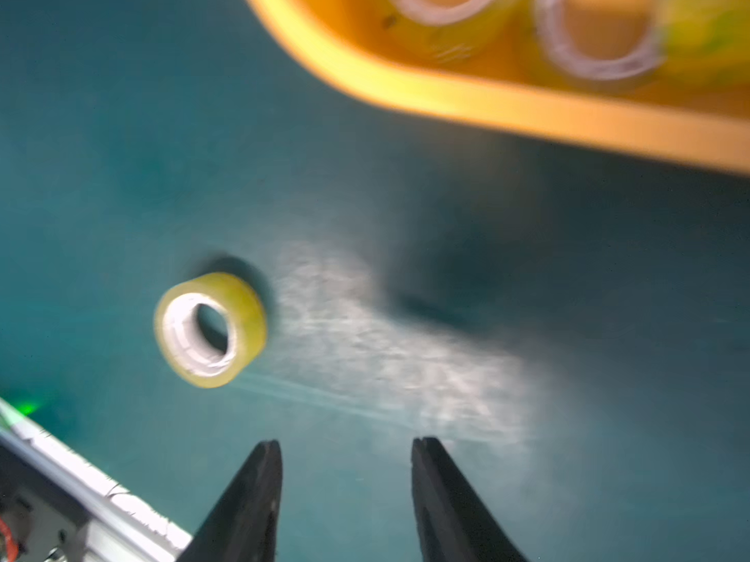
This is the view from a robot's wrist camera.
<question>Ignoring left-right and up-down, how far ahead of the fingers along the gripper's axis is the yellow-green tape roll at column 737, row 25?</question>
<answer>approximately 3.6 centimeters</answer>
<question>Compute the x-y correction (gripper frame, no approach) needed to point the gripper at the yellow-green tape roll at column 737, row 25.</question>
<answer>9.4 centimeters right, then 10.1 centimeters up</answer>
